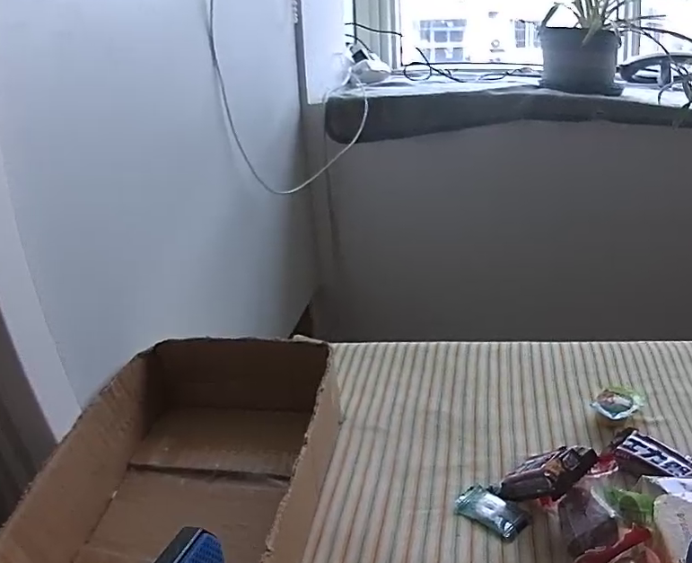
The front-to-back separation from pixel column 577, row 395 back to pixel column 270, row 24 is 30.2 cm.
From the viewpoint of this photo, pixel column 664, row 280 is 80.5 cm away.
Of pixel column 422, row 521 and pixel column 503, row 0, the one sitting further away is pixel column 503, row 0.
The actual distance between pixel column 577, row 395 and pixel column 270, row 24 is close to 60.9 cm.
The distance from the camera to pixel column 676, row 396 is 37.7 cm.
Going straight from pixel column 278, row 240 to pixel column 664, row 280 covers 61.6 cm.
